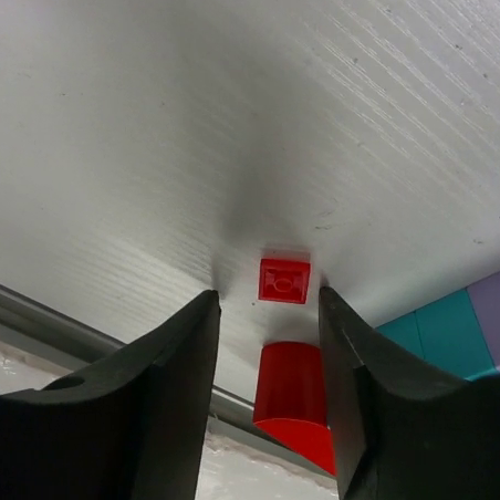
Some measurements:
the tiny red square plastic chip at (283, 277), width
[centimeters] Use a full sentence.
To grasp the tiny red square plastic chip at (283, 277), the gripper must open about 1.6 cm.
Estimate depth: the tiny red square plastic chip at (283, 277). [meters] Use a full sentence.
Looking through the camera, the tiny red square plastic chip at (283, 277) is about 0.142 m away.
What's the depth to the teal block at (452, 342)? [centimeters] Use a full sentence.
In this image, the depth of the teal block at (452, 342) is roughly 13.3 cm.
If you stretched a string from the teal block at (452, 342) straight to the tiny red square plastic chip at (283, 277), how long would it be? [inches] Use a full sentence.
The tiny red square plastic chip at (283, 277) lies at a distance from the teal block at (452, 342) of about 2.2 in.
